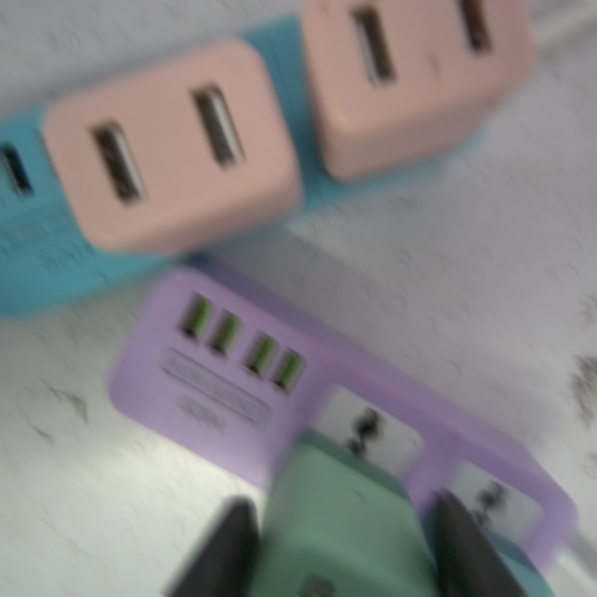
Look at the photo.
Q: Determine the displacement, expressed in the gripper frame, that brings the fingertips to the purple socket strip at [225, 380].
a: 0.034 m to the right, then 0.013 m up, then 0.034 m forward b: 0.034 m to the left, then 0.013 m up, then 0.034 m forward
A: b
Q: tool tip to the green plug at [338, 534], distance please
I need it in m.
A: 0.012 m.
